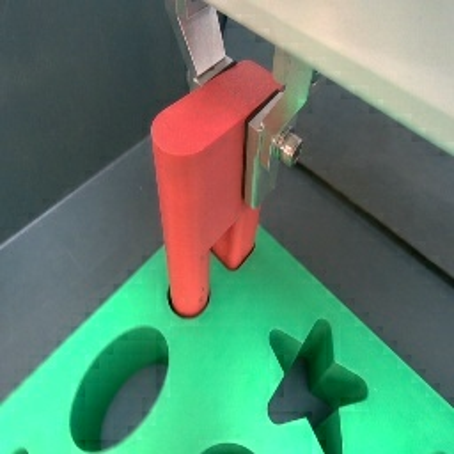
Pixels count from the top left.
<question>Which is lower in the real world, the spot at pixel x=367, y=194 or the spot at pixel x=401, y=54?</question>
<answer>The spot at pixel x=367, y=194.</answer>
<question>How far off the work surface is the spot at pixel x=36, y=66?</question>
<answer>8.5cm.</answer>
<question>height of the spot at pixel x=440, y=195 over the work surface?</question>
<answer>4.0cm.</answer>
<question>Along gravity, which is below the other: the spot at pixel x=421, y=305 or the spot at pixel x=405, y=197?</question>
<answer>The spot at pixel x=421, y=305.</answer>
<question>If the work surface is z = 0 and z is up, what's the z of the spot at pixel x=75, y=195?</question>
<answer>0.0cm.</answer>
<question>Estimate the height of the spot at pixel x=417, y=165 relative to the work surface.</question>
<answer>4.6cm.</answer>
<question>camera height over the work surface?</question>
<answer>20.5cm.</answer>
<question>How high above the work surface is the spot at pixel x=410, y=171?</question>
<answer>4.2cm.</answer>
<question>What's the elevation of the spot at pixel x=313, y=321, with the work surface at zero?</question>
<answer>4.9cm.</answer>
